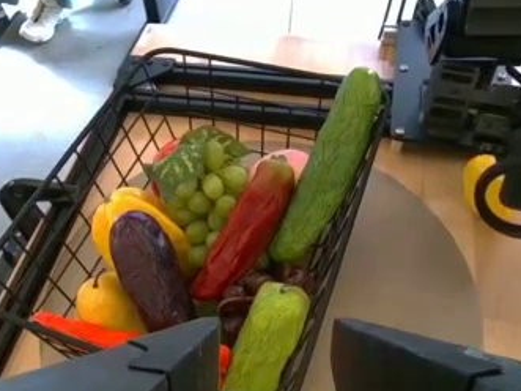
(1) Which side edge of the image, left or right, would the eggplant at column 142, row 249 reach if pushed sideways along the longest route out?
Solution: Right.
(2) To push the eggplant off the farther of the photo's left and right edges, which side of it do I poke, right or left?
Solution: Left.
